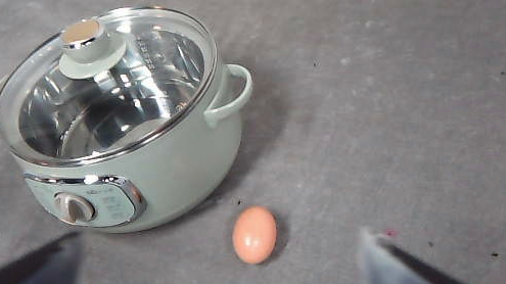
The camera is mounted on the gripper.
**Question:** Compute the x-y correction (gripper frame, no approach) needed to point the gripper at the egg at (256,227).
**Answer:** The in-plane displacement from the gripper axis to the egg at (256,227) amounts to 23 millimetres to the right and 152 millimetres down.

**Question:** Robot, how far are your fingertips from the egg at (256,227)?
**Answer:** The fingertips are 319 millimetres from the egg at (256,227).

